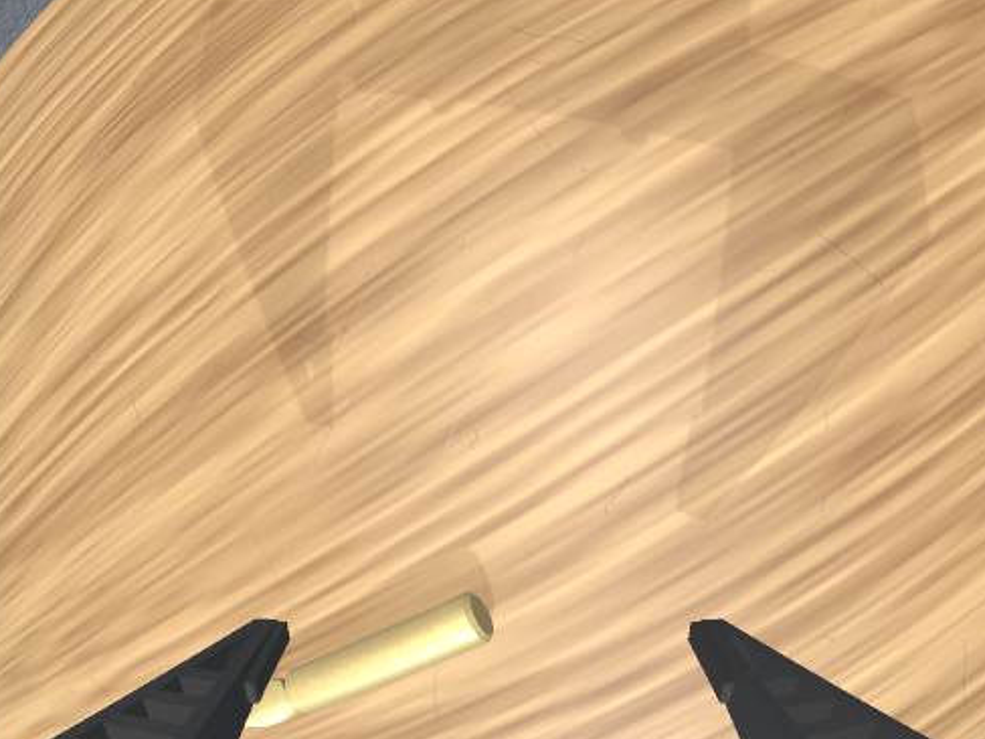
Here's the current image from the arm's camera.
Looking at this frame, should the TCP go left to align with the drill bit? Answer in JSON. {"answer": true}
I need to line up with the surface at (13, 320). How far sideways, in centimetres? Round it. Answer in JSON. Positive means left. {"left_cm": 16}
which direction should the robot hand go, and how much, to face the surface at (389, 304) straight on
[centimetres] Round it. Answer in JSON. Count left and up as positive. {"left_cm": 2, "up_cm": 5}
